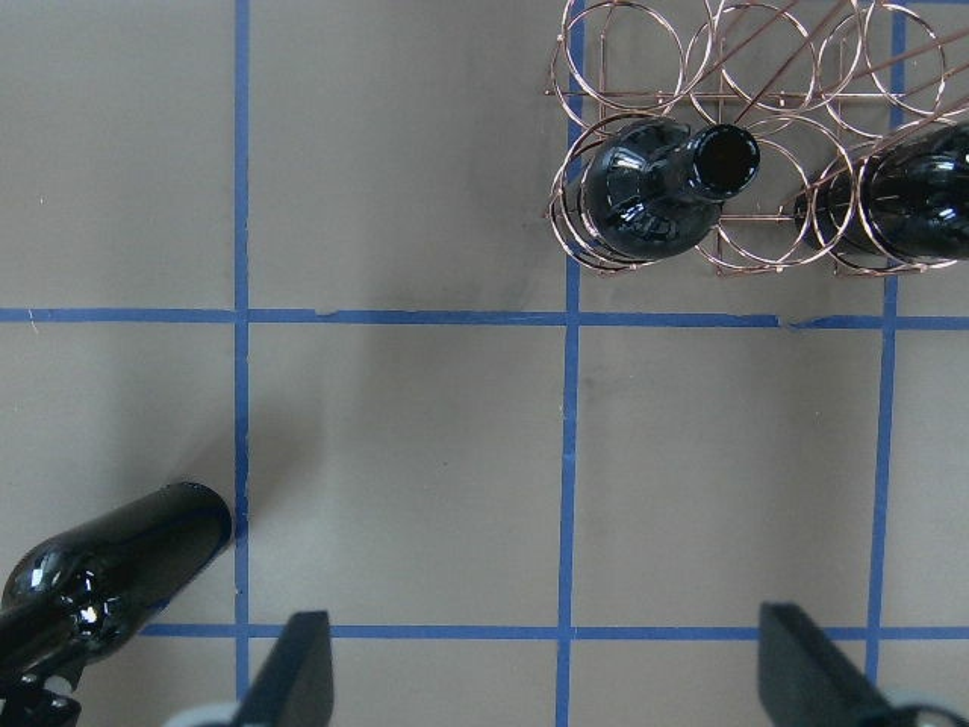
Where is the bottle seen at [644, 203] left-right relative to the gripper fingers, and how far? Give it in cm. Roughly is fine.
right by 6 cm
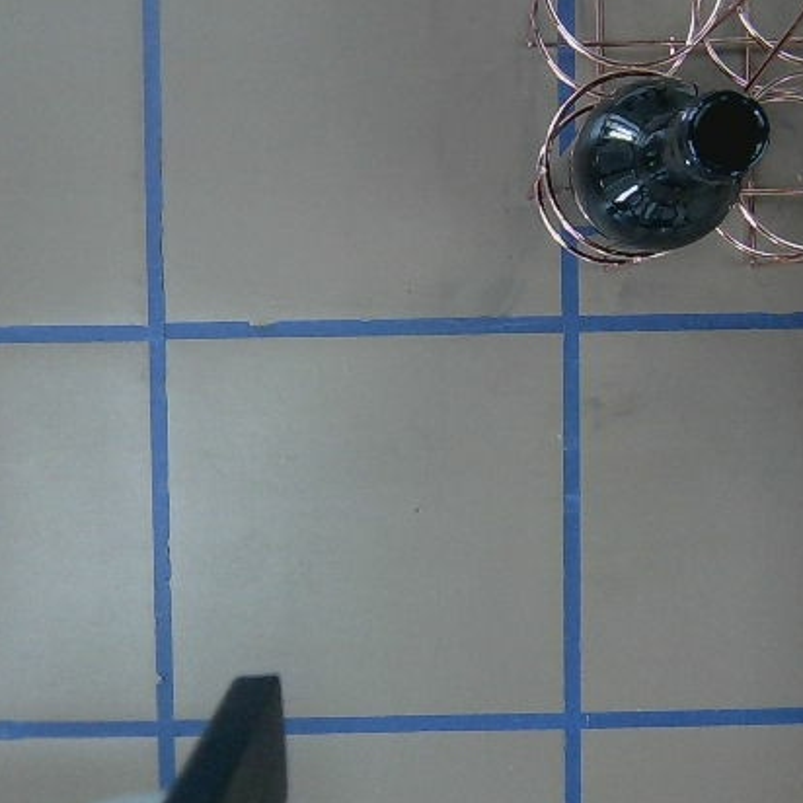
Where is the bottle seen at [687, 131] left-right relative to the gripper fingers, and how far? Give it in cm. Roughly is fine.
right by 5 cm
